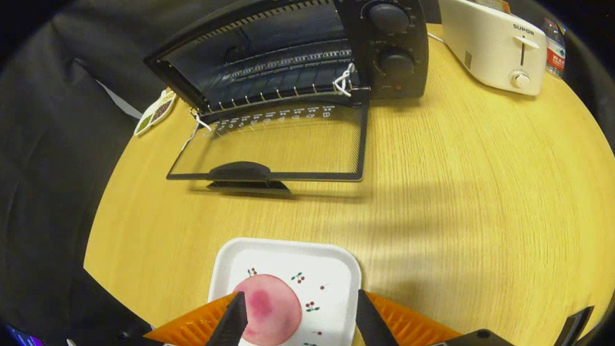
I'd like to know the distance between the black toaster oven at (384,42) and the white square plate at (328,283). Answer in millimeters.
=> Approximately 267 millimetres.
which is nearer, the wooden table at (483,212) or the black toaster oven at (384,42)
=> The wooden table.
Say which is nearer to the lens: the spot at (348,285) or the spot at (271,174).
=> The spot at (348,285).
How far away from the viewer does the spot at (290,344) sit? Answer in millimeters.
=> Approximately 148 millimetres.
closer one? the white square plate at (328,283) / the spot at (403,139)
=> The white square plate at (328,283).
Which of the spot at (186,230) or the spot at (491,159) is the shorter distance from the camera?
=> The spot at (491,159).
